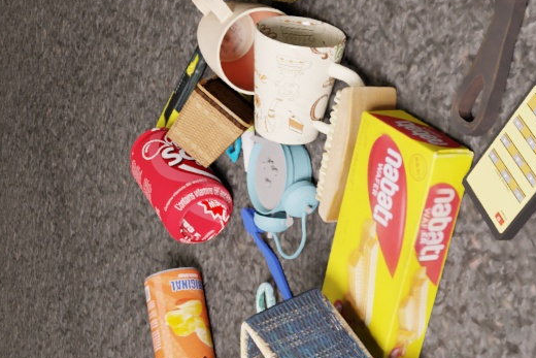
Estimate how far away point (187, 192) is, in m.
0.994
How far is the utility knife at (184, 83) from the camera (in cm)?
109.2
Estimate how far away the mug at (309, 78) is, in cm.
83.8
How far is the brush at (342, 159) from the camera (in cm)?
78.4
